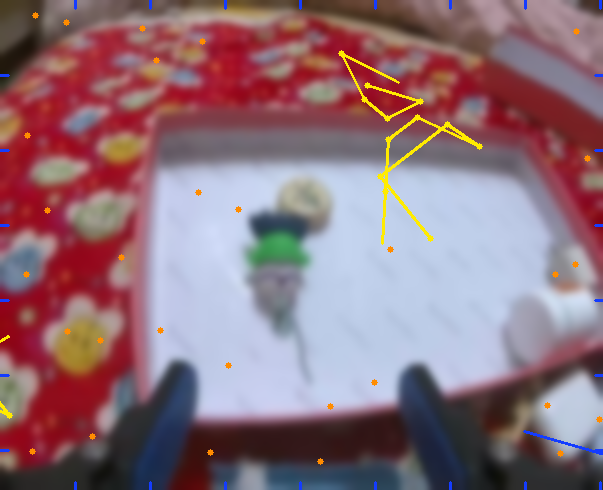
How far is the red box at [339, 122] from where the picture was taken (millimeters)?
250 millimetres
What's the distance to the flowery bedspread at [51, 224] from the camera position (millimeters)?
193 millimetres
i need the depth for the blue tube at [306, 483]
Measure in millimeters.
138 millimetres
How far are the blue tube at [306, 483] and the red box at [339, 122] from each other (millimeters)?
207 millimetres
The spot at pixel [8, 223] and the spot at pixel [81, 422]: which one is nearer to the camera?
the spot at pixel [81, 422]
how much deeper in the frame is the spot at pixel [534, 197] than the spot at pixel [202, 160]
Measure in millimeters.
39 millimetres
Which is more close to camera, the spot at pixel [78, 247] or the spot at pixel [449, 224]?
the spot at pixel [78, 247]
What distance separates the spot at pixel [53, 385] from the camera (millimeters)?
149 millimetres
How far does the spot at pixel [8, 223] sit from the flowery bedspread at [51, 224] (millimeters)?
34 millimetres
